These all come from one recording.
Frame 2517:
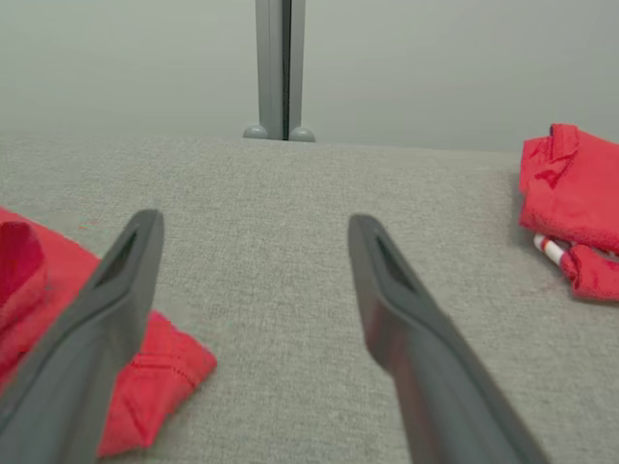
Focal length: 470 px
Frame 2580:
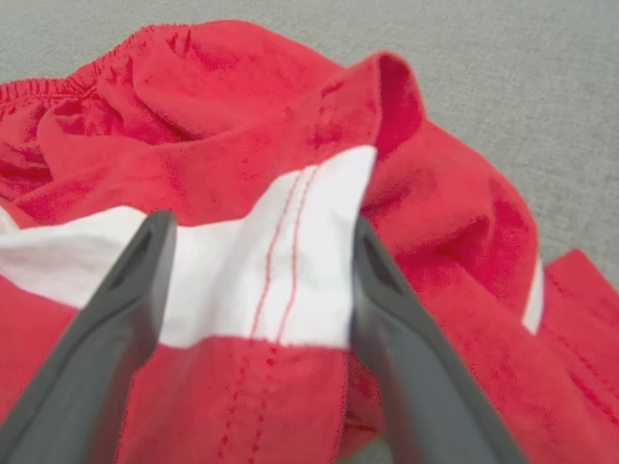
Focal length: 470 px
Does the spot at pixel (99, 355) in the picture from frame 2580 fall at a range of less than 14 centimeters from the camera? yes
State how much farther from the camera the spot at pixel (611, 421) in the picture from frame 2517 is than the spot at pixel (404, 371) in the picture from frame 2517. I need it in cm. 12.6
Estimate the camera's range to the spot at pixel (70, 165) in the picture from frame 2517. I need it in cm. 35.9
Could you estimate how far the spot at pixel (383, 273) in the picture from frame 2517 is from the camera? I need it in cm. 9.1
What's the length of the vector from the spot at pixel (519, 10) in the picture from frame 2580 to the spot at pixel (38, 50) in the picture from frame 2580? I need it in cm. 32.1
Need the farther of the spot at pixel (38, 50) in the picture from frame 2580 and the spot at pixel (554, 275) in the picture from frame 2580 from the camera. spot at pixel (38, 50) in the picture from frame 2580
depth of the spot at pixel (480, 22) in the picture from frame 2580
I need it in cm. 27.6
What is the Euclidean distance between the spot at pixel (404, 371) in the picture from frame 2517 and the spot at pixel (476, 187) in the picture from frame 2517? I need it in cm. 29.7
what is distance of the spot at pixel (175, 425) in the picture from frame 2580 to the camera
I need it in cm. 8.9
